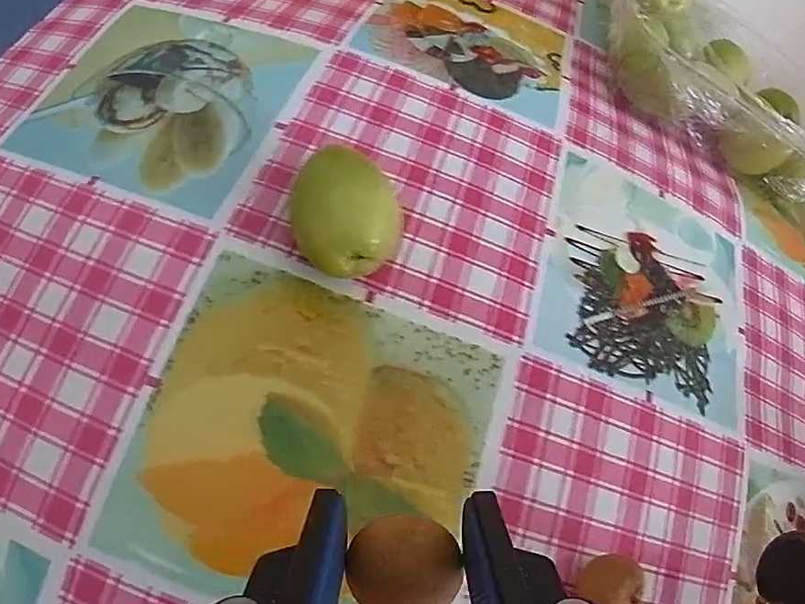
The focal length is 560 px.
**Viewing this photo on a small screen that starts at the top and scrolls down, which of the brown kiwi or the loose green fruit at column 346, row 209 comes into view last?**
the brown kiwi

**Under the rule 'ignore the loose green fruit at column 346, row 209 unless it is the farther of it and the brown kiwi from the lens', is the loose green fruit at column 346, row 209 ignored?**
no

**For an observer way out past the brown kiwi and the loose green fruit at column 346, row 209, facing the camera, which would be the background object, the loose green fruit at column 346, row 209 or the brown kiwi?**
the brown kiwi

